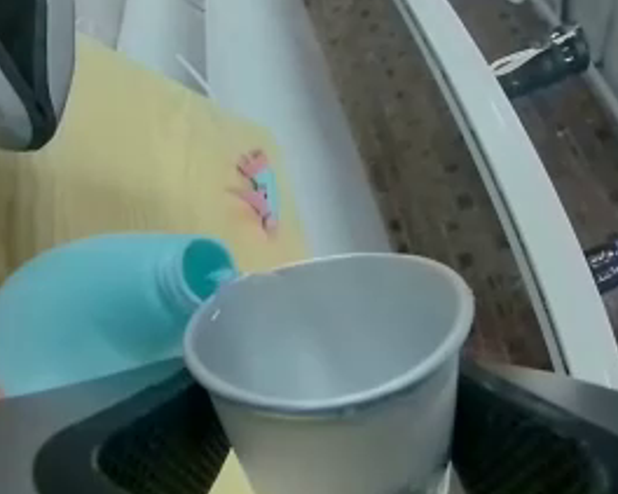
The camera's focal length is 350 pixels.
Q: what depth is the point at column 188, row 204 at
In centimeters, please. A rough figure will do.
A: ~31 cm
Q: Measure how far the point at column 176, row 326 and the point at column 43, row 176 are from each other. In centimeters, please. A rough figure will do.
A: ~18 cm
Q: What's the z-distance of the point at column 83, row 441 from the camera (centimeters)? A rough figure will do.
A: ~6 cm
Q: Judging by depth only, is the point at column 176, row 326 nearer to the viewer than the point at column 122, row 1? Yes or no?
A: yes
